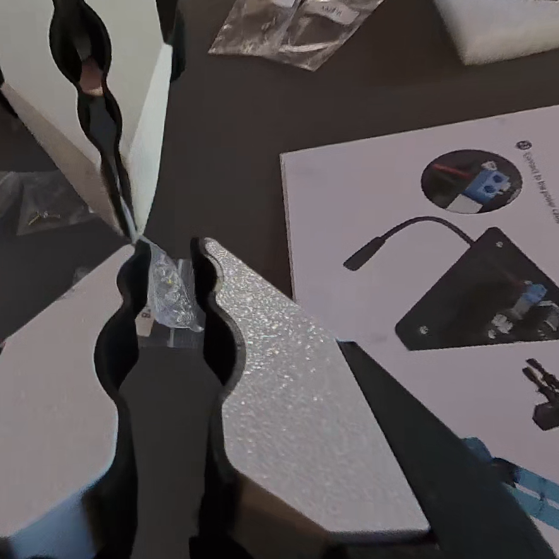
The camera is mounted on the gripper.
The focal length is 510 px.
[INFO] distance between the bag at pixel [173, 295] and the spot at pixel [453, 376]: 10.8 centimeters
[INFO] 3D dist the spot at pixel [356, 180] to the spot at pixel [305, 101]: 5.6 centimeters
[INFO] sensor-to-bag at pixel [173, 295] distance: 21.0 centimeters
